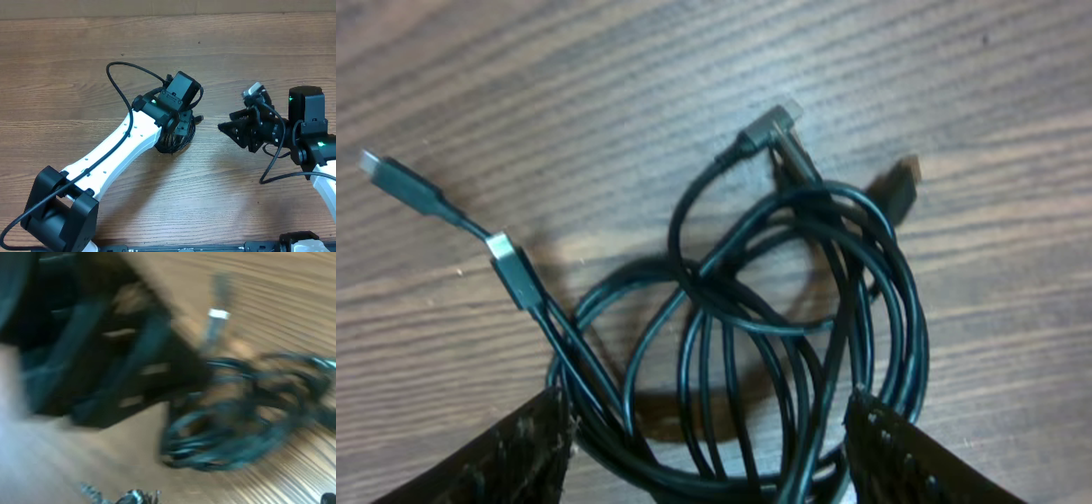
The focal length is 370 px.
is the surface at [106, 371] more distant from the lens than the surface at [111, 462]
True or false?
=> false
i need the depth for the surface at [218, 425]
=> Around 12.0 in.
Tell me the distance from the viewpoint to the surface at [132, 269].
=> Estimated at 7.0 in.
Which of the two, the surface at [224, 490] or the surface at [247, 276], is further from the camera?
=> Probably the surface at [247, 276].
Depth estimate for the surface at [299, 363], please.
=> Roughly 12.5 in from the viewpoint.
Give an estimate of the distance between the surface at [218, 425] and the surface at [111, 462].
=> About 5.0 in, straight-line.
